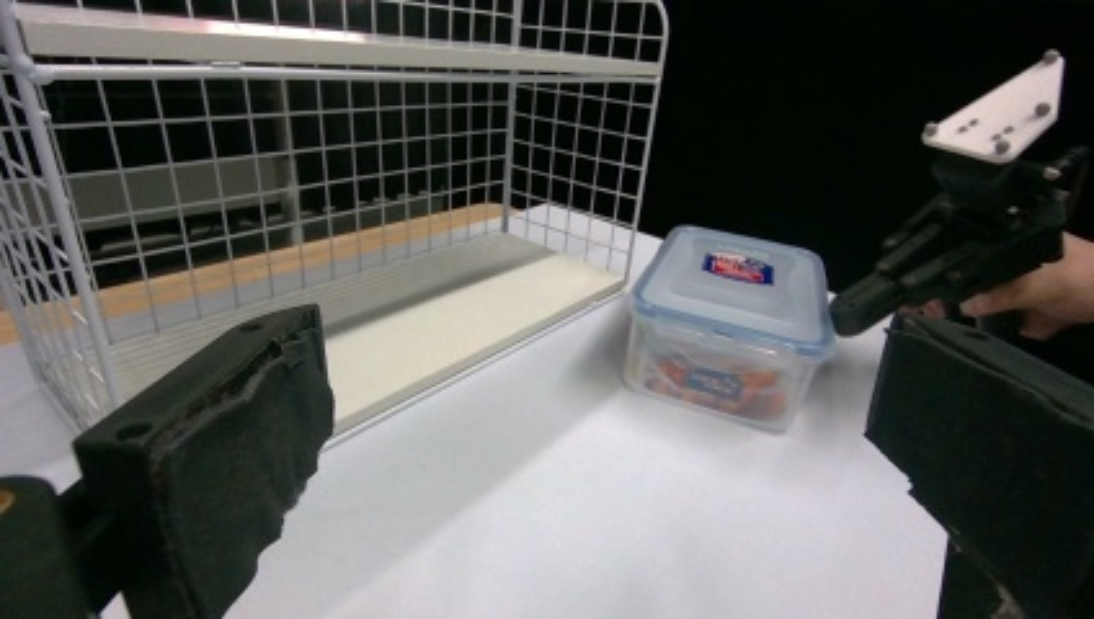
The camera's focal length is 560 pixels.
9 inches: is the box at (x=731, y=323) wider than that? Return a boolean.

false

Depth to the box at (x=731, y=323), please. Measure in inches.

13.3 inches

